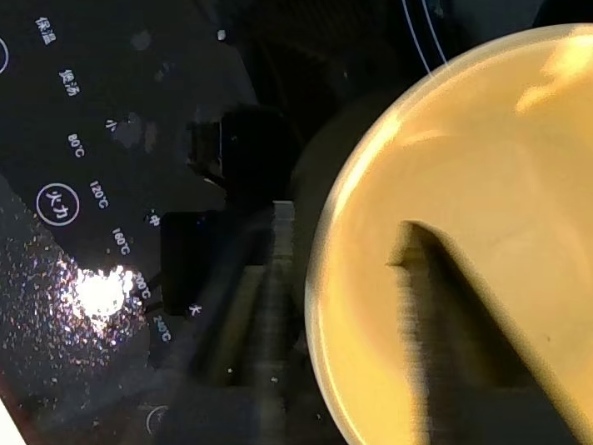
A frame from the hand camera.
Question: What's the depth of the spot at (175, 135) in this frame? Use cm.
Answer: 17.2 cm

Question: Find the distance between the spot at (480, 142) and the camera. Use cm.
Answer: 16.4 cm

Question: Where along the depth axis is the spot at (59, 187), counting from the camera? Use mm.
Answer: 170 mm

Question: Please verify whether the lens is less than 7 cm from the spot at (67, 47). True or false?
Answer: false

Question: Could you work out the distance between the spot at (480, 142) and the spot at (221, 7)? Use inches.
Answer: 3.5 in

